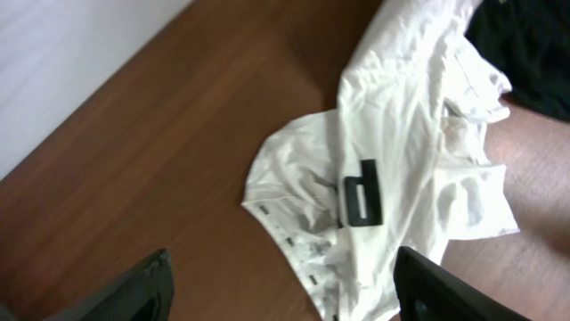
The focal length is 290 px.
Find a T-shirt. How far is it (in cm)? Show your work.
Pixel: (375, 179)
Edge pixels: (273, 238), (506, 78)
Span in pixels = sqrt((506 - 273)^2 + (238 - 78)^2) = 283 px
Actual span: about 39.9 cm
Distance from the camera = focal length * actual span / span in pixels = 290 * 39.9 / 283 = 40.9 cm
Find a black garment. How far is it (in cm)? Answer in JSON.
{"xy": [517, 34], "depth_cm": 43.2}
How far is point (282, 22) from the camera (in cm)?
44.3
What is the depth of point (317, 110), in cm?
42.1
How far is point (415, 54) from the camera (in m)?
0.415
